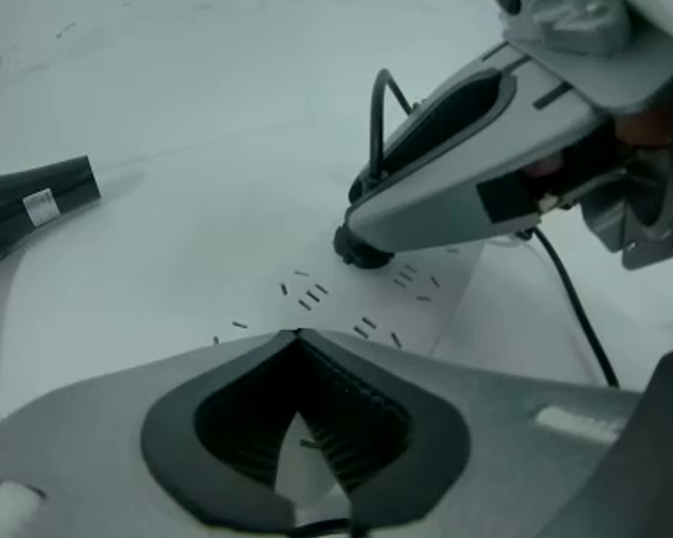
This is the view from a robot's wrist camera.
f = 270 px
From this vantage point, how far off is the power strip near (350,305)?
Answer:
approx. 149 mm
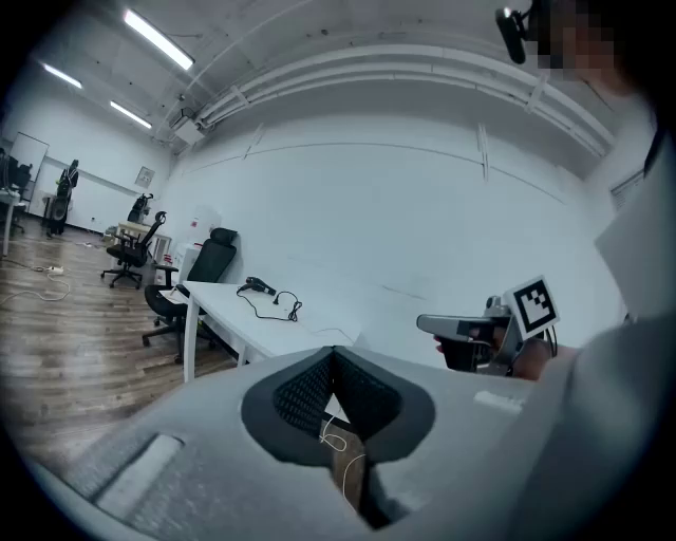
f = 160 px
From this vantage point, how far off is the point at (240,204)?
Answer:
approx. 1502 mm
